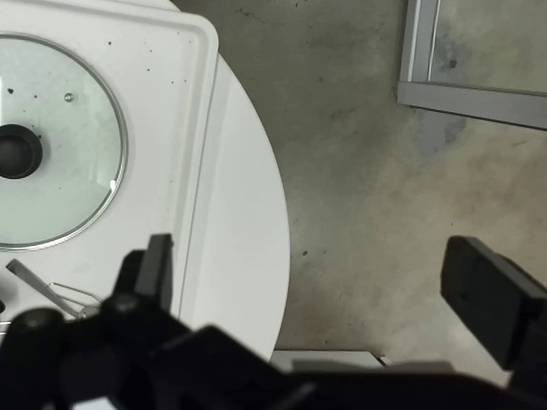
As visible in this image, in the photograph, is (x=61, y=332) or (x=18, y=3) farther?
(x=18, y=3)

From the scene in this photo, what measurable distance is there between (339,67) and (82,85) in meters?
0.899

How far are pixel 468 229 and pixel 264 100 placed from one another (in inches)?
30.51

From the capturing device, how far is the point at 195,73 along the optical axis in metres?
0.559

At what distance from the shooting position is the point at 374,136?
1.398 m

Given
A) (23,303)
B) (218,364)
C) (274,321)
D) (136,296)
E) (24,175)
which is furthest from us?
(274,321)

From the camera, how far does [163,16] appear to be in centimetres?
52.7

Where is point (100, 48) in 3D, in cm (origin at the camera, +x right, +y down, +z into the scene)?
(-18.9, -17.2, 52.1)

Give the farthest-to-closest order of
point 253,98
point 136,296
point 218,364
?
1. point 253,98
2. point 136,296
3. point 218,364

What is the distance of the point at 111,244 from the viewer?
57.8cm

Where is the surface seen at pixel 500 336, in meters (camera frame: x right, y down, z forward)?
(0.059, 0.035, 0.140)

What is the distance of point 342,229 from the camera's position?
56.82 inches

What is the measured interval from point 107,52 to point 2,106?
5.07 inches

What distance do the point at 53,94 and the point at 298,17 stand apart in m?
0.852

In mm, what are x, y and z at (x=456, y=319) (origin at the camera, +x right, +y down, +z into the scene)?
(581, 369, 1686)

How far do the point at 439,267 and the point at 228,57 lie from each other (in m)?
0.915

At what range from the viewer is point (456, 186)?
1.537 metres

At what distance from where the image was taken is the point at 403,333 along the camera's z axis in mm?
1625

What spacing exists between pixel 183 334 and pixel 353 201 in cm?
135.3

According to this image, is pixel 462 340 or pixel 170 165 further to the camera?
pixel 462 340

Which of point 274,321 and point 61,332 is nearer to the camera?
point 61,332

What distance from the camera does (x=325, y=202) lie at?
4.595ft

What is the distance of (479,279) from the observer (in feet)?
0.491
